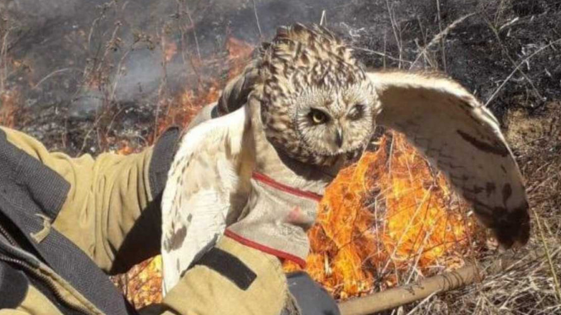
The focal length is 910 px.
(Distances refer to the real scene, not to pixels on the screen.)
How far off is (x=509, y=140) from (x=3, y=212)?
1616 mm

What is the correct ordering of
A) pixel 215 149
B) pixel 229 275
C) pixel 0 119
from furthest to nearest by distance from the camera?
pixel 0 119
pixel 215 149
pixel 229 275

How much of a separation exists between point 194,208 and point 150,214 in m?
0.11

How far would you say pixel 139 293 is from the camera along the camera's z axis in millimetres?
3055

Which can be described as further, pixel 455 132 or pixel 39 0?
pixel 39 0

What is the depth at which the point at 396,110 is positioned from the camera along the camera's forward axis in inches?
80.0

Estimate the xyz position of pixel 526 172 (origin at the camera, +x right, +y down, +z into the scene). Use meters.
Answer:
(0.71, 0.04, 2.63)

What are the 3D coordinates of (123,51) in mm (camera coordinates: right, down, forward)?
(-635, -429, 3659)

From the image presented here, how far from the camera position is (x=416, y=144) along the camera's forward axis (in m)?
2.15

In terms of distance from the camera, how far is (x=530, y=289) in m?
2.48

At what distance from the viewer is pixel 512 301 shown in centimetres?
255

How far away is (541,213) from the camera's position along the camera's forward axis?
252 centimetres

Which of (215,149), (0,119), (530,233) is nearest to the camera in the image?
(215,149)

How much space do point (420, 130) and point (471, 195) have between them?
0.78ft

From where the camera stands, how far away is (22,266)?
154 cm

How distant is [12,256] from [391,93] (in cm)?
85

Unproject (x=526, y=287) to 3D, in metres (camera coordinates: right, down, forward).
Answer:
(0.68, 0.36, 2.50)

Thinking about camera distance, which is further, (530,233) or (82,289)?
(530,233)

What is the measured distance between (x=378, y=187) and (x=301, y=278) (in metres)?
1.17

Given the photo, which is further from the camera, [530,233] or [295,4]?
[295,4]

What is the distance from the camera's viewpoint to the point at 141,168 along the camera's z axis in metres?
1.96

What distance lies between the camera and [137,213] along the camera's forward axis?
196 cm

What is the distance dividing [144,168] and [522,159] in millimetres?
1216
